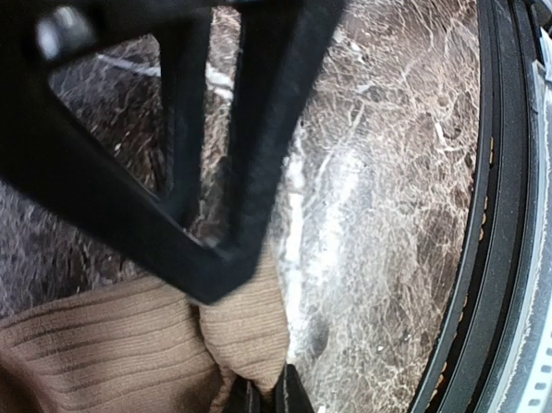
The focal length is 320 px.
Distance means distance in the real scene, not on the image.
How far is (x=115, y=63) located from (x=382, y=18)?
13.2 cm

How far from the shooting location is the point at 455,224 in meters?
0.13

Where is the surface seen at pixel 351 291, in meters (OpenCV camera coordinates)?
(0.029, 0.032, 0.114)

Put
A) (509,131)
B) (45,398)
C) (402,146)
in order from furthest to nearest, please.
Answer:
(509,131), (402,146), (45,398)

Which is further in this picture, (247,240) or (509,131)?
(509,131)

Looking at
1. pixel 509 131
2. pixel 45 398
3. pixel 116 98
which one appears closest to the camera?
pixel 45 398

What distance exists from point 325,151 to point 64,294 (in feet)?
0.36

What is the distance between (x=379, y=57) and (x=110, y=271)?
0.15m

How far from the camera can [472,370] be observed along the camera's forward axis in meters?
0.12

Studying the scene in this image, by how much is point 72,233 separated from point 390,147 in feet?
0.42

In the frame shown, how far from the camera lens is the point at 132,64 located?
0.360ft

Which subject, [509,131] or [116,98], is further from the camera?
[509,131]

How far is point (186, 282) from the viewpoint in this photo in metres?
0.07

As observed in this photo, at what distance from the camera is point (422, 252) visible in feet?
0.41

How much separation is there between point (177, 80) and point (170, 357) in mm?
81

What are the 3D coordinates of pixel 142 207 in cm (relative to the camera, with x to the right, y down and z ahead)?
(-2.6, 0.0, 5.8)

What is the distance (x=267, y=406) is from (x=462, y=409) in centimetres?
11.4

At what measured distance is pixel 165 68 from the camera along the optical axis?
7.8cm

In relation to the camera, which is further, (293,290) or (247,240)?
(293,290)

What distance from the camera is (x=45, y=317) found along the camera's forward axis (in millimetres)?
79

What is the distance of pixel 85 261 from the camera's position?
0.10 m

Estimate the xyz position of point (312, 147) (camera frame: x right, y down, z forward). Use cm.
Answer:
(1.4, -2.3, 12.0)

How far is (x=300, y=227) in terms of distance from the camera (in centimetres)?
11.4
